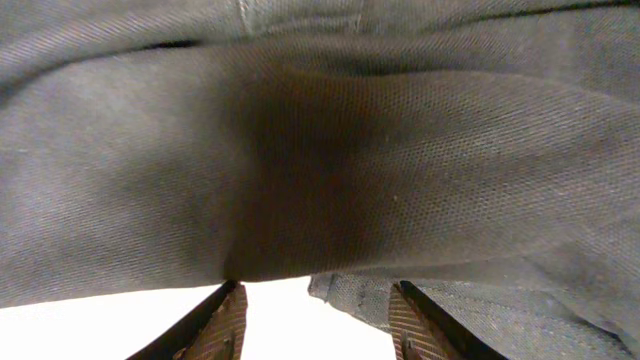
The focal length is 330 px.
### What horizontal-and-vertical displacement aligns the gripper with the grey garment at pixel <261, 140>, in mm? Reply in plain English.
The in-plane displacement between the gripper axis and the grey garment at pixel <261, 140> amounts to 15 mm left and 44 mm up.

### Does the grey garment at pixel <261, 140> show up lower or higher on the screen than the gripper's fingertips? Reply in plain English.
In the picture, the grey garment at pixel <261, 140> appears higher than the gripper's fingertips.

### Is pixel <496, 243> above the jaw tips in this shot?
Yes.

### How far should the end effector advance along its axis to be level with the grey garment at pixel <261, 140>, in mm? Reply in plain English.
The forward distance from the fingertips along the approach axis to the grey garment at pixel <261, 140> is 13 mm.

